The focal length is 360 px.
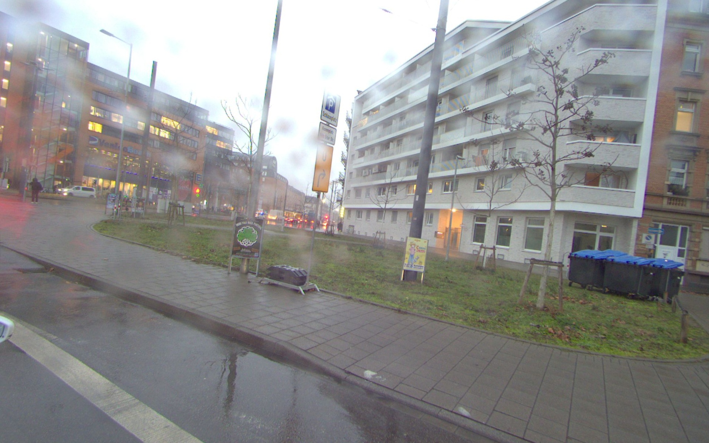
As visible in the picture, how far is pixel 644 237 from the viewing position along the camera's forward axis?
847 inches

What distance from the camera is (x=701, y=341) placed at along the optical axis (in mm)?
7218

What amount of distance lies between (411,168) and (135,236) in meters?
31.7

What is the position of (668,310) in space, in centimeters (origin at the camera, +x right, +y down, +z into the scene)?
(941, 230, 1098)

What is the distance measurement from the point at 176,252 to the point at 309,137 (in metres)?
5.25

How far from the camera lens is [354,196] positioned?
183 feet

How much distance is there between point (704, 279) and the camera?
22883 millimetres

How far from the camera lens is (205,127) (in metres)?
18.1

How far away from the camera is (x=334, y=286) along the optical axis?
8.19 m

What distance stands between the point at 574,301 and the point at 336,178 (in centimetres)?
787

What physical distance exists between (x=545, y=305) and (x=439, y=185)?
29.3 meters

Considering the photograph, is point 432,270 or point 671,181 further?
point 671,181

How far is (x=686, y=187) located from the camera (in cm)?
2278

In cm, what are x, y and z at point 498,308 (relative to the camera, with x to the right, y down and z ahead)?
(304, 158, 777)

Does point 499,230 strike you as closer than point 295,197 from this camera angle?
No

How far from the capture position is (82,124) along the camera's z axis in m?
75.8

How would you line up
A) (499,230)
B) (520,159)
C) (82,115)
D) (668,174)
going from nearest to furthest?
(520,159) → (668,174) → (499,230) → (82,115)

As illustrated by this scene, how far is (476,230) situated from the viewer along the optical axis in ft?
106

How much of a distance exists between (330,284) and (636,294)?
36.3 feet

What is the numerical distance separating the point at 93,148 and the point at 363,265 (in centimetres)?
8822

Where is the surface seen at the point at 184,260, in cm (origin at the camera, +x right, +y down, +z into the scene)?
(-425, 69, 905)

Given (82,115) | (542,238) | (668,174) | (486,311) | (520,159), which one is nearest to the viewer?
(520,159)
